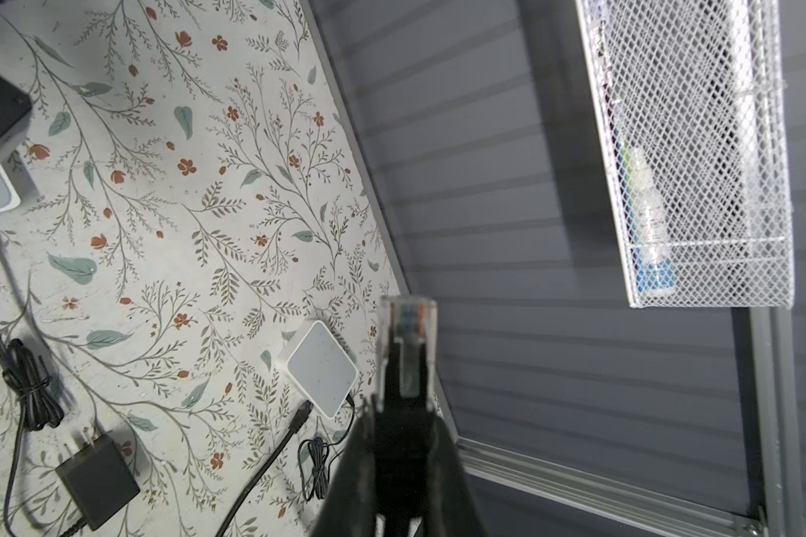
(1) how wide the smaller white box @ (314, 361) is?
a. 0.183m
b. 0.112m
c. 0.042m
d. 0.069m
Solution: d.
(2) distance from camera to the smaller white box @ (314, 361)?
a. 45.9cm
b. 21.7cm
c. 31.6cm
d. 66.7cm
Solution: a.
